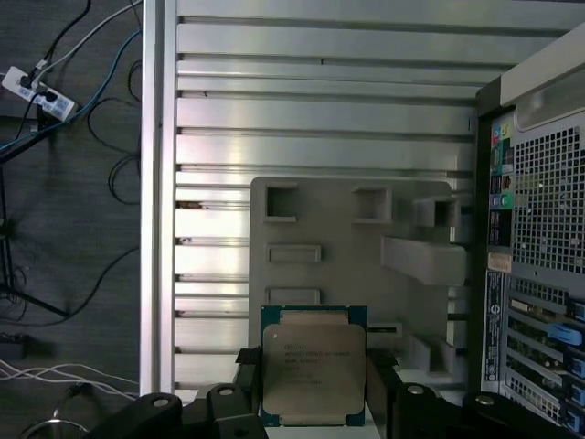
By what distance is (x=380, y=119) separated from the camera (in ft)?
1.294

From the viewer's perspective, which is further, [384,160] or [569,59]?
[384,160]

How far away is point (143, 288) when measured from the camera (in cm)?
39.0

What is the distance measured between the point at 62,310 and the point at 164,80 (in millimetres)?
1129

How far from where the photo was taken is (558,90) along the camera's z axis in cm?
28.9

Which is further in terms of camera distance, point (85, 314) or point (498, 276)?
point (85, 314)

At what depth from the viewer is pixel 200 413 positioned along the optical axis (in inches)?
3.99

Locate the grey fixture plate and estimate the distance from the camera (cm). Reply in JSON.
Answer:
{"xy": [348, 248], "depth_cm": 39.0}

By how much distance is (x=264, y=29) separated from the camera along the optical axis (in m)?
0.388

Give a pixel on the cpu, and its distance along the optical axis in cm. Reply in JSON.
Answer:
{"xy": [313, 367], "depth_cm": 14.3}

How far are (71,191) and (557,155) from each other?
1.313m

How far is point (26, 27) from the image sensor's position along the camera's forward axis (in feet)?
3.859

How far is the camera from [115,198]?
1.198 metres

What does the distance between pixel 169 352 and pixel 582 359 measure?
37.2cm

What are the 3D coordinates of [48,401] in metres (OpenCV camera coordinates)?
(-0.832, 0.608, 1.222)

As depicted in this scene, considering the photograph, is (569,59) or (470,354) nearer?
(569,59)

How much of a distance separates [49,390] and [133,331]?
1.172 ft

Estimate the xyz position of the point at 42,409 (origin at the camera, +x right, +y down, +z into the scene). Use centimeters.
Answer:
(-85.5, 63.3, 122.3)

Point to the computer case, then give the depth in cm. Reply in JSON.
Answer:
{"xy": [539, 229], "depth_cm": 31.1}

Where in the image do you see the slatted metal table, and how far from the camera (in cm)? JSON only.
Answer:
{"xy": [319, 120], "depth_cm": 39.2}

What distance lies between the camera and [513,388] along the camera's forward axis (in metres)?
0.367
